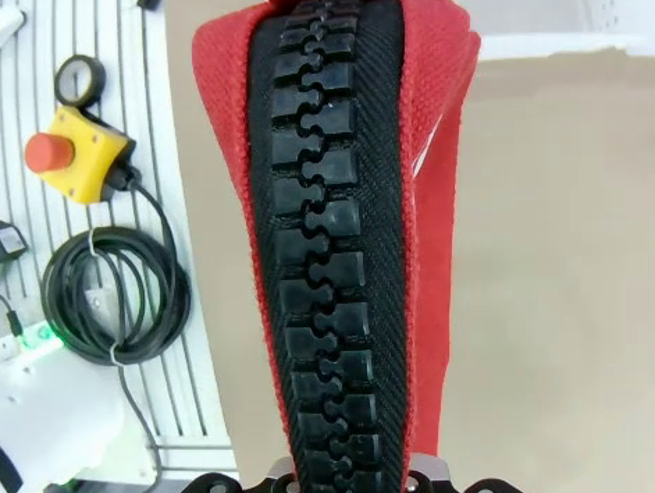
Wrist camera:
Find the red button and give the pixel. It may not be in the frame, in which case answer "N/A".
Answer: (46, 153)
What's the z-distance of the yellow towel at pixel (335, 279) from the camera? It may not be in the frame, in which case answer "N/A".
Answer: N/A
